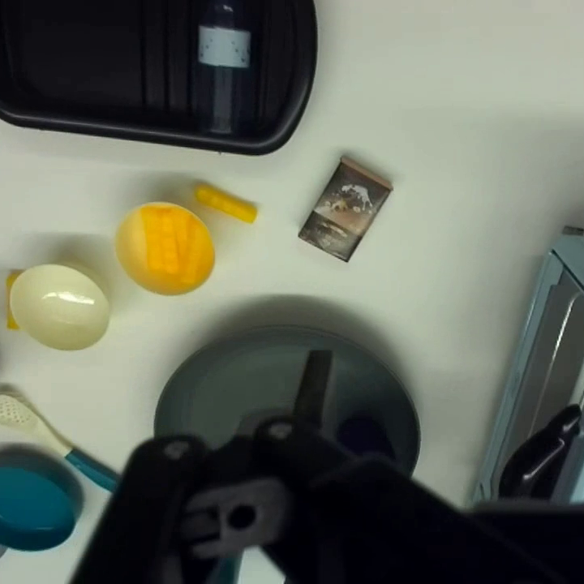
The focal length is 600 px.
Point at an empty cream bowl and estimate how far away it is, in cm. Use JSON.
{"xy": [58, 307], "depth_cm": 52.3}
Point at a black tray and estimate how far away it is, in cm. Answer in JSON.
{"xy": [139, 132], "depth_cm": 45.1}
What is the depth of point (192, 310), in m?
0.542
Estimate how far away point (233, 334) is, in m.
0.551
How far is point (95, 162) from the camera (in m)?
0.486
